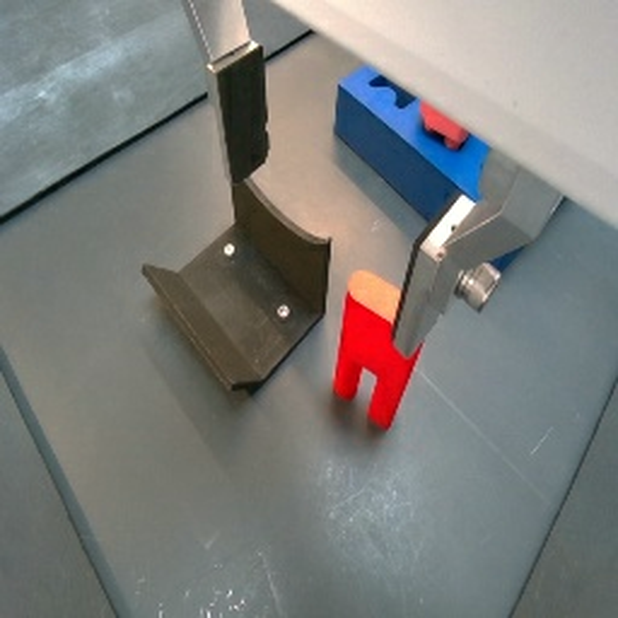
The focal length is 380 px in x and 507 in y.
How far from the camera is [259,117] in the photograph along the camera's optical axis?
152 mm

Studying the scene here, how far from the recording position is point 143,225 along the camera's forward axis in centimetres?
38.9

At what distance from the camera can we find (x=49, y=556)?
0.235m

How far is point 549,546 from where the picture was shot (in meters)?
0.252

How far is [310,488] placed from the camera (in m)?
0.276

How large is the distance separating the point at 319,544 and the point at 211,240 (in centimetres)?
23.7

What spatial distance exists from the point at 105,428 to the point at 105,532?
0.060 m

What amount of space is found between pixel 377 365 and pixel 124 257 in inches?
10.38

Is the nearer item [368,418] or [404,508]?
[404,508]

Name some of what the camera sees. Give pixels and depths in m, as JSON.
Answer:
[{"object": "dark fixture", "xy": [242, 302], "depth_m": 0.339}]

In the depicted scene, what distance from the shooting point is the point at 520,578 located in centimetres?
25.2

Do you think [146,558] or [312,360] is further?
[312,360]

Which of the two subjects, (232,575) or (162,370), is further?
(162,370)

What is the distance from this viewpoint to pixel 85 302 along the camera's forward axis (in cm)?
34.5

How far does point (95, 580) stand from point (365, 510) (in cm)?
18.2

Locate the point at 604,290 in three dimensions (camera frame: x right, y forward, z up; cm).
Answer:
(29.3, 36.0, 1.3)

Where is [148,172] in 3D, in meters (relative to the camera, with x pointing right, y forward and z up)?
(-0.174, 0.425, 0.116)

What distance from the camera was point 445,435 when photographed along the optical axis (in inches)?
11.63
